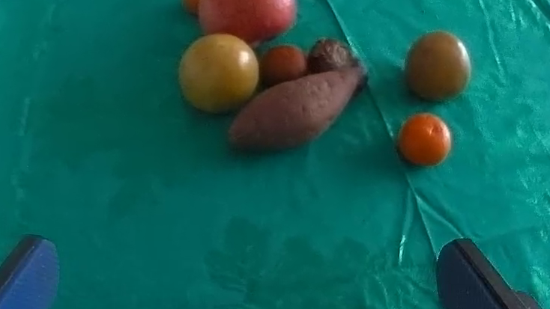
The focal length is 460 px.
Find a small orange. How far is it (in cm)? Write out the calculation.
Pixel: (425, 138)
Edges: (424, 113), (424, 167)
Apparent size = 167 - 113 = 54 px
True size ≈ 3.3 cm
Depth = focal length × true size / apparent size = 460 × 3.3 / 54 = 28.1 cm
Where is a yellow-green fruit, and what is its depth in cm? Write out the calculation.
Pixel: (219, 72)
Edges: (178, 80), (259, 67)
Apparent size = √((259 - 178)² + (80 - 67)²) = 82 px
True size ≈ 5.1 cm
Depth = focal length × true size / apparent size = 460 × 5.1 / 82 = 28.6 cm
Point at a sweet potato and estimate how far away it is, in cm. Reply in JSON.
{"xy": [296, 110], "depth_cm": 26.1}
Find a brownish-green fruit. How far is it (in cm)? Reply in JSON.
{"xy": [436, 65], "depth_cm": 28.9}
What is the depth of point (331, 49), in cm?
30.6
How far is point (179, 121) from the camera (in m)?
0.29
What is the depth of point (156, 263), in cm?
23.1
